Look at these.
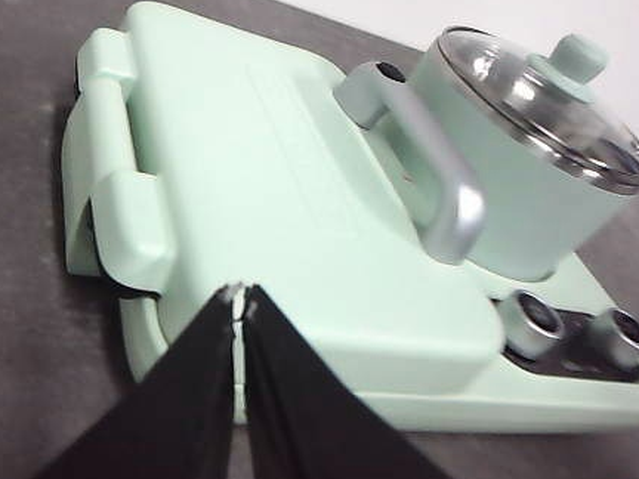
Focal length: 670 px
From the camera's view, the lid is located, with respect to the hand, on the right.
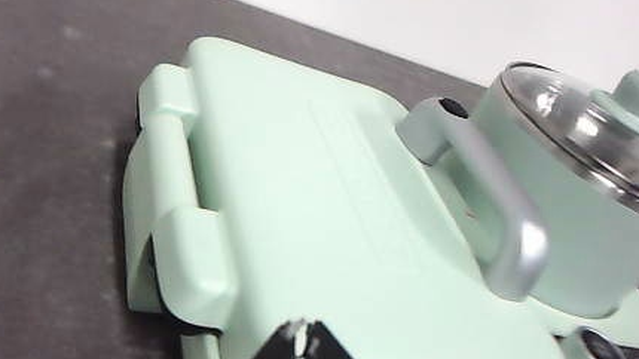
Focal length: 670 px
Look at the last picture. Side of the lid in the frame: right.
